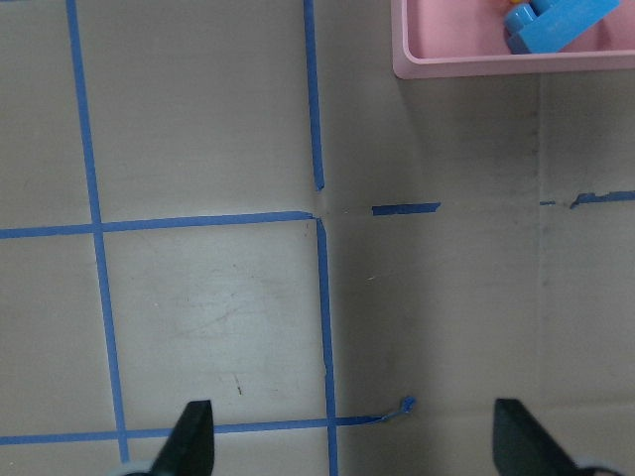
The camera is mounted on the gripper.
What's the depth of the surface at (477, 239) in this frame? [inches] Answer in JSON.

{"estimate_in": 19.8}

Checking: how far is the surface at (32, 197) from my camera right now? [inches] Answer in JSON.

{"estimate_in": 19.3}

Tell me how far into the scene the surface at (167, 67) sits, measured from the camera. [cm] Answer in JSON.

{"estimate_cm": 47.4}

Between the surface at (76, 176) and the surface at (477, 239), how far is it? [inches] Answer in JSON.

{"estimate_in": 17.1}

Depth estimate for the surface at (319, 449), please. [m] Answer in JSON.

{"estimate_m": 0.532}

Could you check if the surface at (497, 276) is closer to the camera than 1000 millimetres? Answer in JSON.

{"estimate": true}

